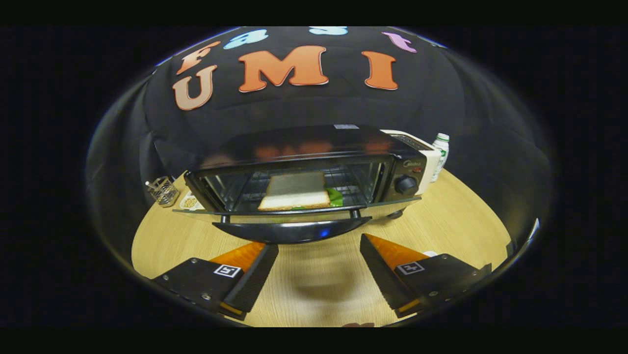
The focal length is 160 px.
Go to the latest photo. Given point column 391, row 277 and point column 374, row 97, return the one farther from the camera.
point column 374, row 97

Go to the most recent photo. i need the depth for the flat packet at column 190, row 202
approximately 16.0 in

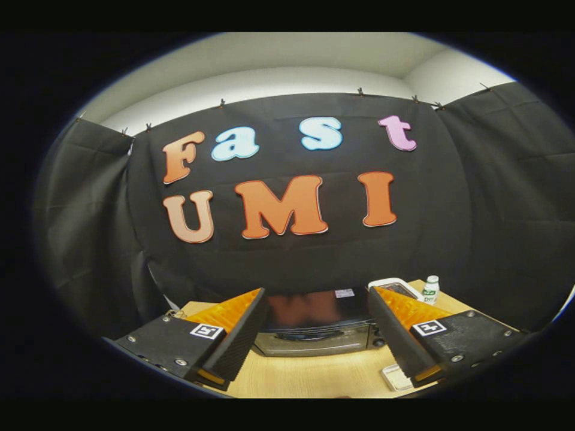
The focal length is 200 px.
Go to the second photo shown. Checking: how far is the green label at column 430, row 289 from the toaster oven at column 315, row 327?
approximately 15.0 in

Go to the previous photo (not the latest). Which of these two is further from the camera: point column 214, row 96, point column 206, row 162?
point column 214, row 96

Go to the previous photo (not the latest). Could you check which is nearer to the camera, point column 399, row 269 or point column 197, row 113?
point column 399, row 269

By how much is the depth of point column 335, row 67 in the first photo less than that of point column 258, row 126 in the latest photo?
13.7 in

